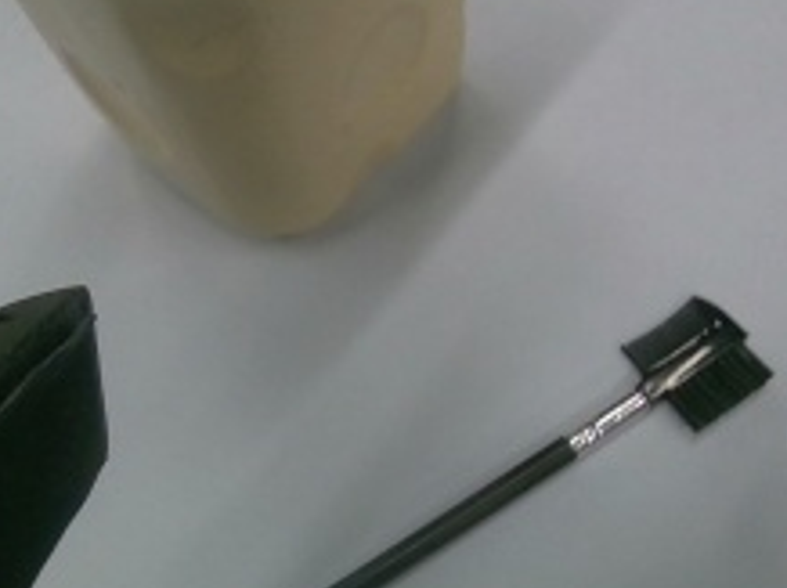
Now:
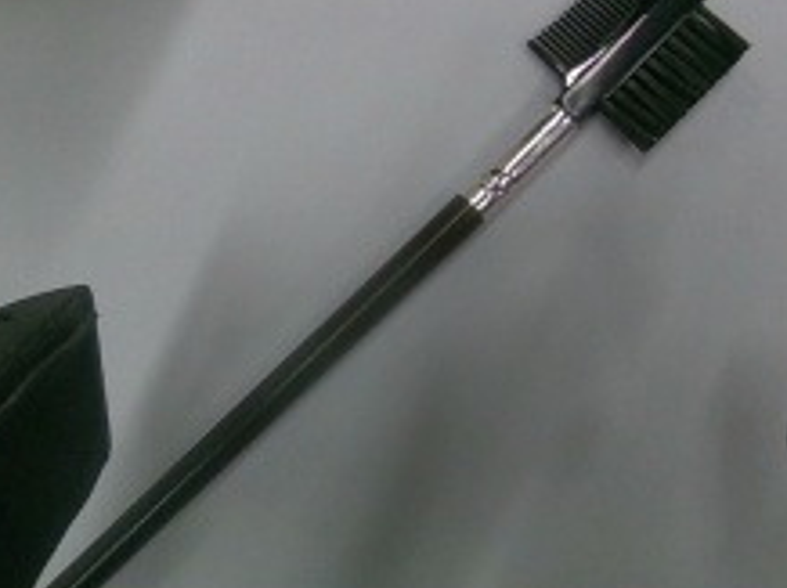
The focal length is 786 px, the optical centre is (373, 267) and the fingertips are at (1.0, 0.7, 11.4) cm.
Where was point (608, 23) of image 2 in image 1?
[676, 343]
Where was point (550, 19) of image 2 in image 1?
[638, 335]
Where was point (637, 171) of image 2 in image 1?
[691, 445]
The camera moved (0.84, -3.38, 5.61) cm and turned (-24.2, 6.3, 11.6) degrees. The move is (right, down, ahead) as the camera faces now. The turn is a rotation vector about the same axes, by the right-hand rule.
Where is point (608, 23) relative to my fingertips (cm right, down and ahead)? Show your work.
Match in image 1: (676, 343)
Lens distortion: small
Corrected for the turn = (676, 343) rotated by (24.2, -6.3, -11.6) degrees = (571, -51)
Shift in y = -51 - 23 = -74 px
Pixels from centre = -51 - 267 = -318 px
Depth = (focal length * move down - pixels from centre * move ahead) / shift = (786 * (-3.38) - (-318) * 5.61) / (-74) = (-2656.68 - (-1783.98)) / (-74) = -872.7 / (-74) = 11.8 cm
Right of the camera = (x - centre x) * depth / focal length = (608 - 373) * 11.8 / 786 = 3.5 cm
Down from the camera = (y - centre y) * depth / focal length = (23 - 267) * 11.8 / 786 = -3.7 cm
Offset = (right, down, depth) - fingertips = (3.5, -3.7, 11.8) - (1.0, 0.7, 11.4) = (2.5, -4.4, 0.4) cm
Between the fingers? no
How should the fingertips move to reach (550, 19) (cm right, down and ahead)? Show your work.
Match in image 1: (638, 335)
Lens distortion: small
Corrected for the turn = (638, 335) rotated by (24.2, -6.3, -11.6) degrees = (532, -52)
Shift in y = -52 - 19 = -71 px
Pixels from centre = -52 - 267 = -319 px
Depth = (focal length * move down - pixels from centre * move ahead) / shift = (786 * (-3.38) - (-319) * 5.61) / (-71) = (-2656.68 - (-1789.59)) / (-71) = -867.09 / (-71) = 12.2 cm
Right of the camera = (x - centre x) * depth / focal length = (550 - 373) * 12.2 / 786 = 2.7 cm
Down from the camera = (y - centre y) * depth / focal length = (19 - 267) * 12.2 / 786 = -3.8 cm
Offset = (right, down, depth) - fingertips = (2.7, -3.8, 12.2) - (1.0, 0.7, 11.4) = (1.7, -4.5, 0.8) cm
Between the fingers? no
